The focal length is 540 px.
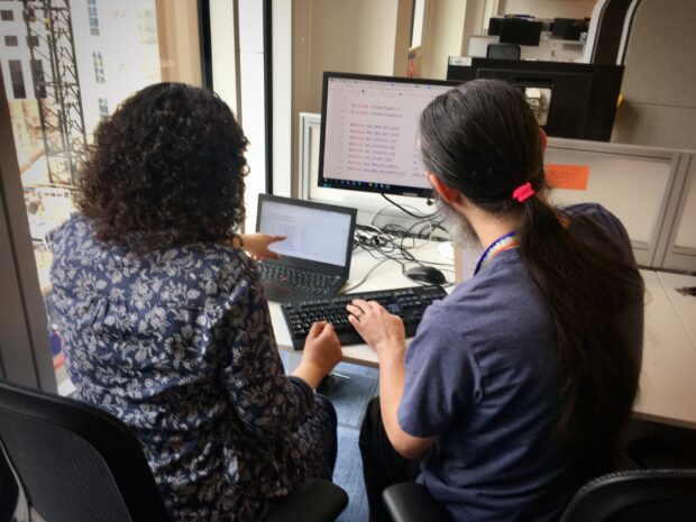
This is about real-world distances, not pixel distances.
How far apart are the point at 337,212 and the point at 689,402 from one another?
3.00ft

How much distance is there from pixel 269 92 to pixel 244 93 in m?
0.11

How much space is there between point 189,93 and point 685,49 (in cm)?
248

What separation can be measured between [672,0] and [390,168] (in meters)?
1.77

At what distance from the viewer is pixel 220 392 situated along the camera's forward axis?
2.93 ft

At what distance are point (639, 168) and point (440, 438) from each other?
112cm

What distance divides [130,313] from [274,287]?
25.2 inches

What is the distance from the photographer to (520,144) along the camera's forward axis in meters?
0.85

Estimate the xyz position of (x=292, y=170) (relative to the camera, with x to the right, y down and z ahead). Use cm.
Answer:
(-25, -40, 240)

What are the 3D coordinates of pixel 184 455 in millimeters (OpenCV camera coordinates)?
(-267, 318, 888)

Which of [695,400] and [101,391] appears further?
[695,400]

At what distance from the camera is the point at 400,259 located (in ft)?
5.52

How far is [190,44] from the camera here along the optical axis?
73.2 inches

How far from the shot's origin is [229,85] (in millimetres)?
2080

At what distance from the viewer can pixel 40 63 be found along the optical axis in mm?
1236

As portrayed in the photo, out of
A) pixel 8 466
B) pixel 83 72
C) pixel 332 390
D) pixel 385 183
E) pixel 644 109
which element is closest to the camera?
pixel 8 466

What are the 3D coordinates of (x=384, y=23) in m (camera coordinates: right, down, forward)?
(0.17, -1.14, 2.60)

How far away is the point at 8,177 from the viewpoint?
106 centimetres

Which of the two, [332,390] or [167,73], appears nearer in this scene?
[167,73]

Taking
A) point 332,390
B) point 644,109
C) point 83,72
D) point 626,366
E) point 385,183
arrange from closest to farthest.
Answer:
1. point 626,366
2. point 83,72
3. point 385,183
4. point 332,390
5. point 644,109

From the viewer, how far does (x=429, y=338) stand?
83 cm

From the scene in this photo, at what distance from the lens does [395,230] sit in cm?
190
